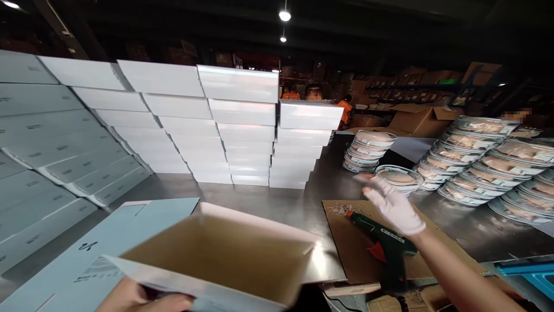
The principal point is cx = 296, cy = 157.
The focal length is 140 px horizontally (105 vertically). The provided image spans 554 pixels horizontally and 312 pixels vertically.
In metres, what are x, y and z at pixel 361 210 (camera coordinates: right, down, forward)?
(0.212, 0.232, 0.452)

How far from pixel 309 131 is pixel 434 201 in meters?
0.731

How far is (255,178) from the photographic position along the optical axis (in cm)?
52.5

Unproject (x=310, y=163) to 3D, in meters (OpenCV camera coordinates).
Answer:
(0.041, 0.028, 0.434)

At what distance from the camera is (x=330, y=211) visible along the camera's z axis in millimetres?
439

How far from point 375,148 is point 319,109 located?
1.456 ft

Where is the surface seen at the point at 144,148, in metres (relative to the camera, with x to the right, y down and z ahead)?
(-0.543, -0.040, 0.487)

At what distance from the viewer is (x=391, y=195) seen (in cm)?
24.8

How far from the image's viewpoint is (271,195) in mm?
556

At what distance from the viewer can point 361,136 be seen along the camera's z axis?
0.604 m

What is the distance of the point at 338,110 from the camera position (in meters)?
0.301

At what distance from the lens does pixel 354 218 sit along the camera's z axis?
1.311 feet

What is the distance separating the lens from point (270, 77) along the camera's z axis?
253 mm

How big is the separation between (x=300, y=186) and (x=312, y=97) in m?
1.179

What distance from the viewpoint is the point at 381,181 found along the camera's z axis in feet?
0.874
